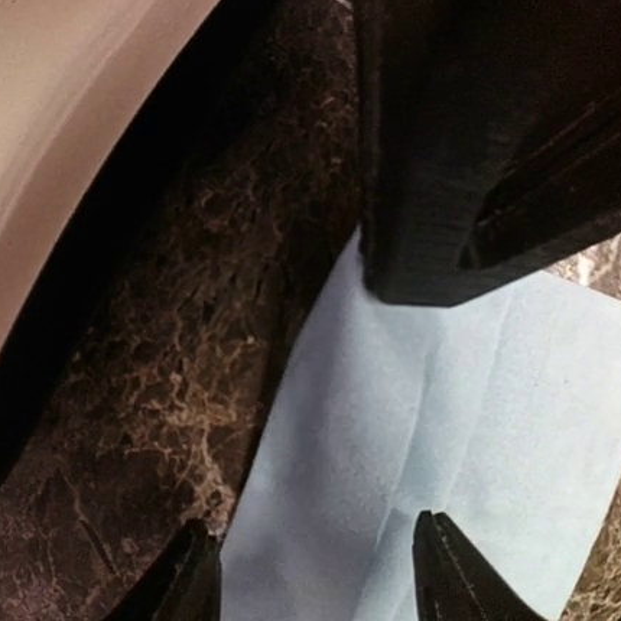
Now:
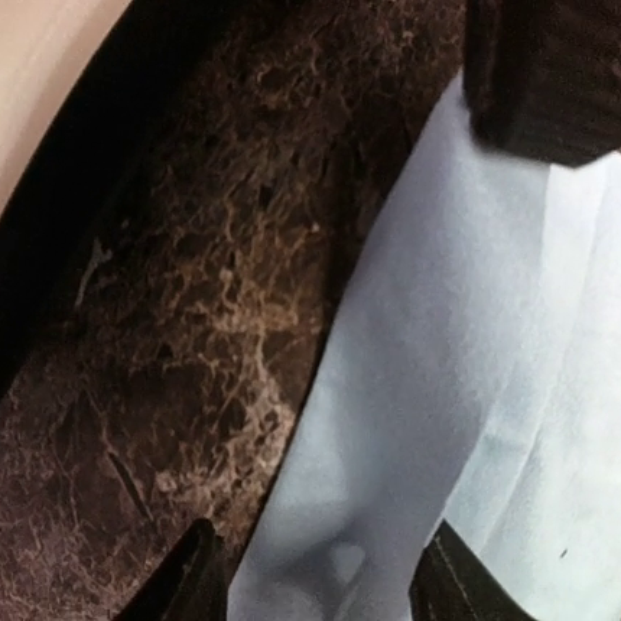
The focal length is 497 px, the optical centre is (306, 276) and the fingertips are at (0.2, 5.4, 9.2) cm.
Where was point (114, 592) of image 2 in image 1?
out of view
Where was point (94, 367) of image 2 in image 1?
[66, 449]
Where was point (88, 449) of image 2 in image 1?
[63, 517]
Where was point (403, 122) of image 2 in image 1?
[328, 245]
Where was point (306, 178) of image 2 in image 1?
[243, 296]
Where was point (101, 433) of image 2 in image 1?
[74, 504]
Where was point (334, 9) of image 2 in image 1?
[271, 135]
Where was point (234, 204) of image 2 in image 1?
[182, 317]
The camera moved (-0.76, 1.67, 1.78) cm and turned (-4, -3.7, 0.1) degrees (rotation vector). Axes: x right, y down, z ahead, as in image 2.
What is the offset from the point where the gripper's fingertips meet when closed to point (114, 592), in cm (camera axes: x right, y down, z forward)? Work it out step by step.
In image 1: out of view, so can't triangulate
Depth ≈ 10.1 cm
Right of the camera ≈ -4.8 cm
Down from the camera ≈ 8.0 cm
Offset = (right, down, depth) − fingertips = (-4.8, 8.0, 10.1) − (0.2, 5.4, 9.2) = (-5.0, 2.6, 0.9) cm
Is that point where the fingertips would close? no
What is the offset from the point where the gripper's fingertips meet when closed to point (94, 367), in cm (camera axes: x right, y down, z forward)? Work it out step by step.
In image 1: (66, 449)
Lens distortion: too large to triangulate
Depth ≈ 10.3 cm
Right of the camera ≈ -4.7 cm
Down from the camera ≈ 2.0 cm
Offset = (right, down, depth) − fingertips = (-4.7, 2.0, 10.3) − (0.2, 5.4, 9.2) = (-4.9, -3.4, 1.1) cm
Is that point where the fingertips would close? no
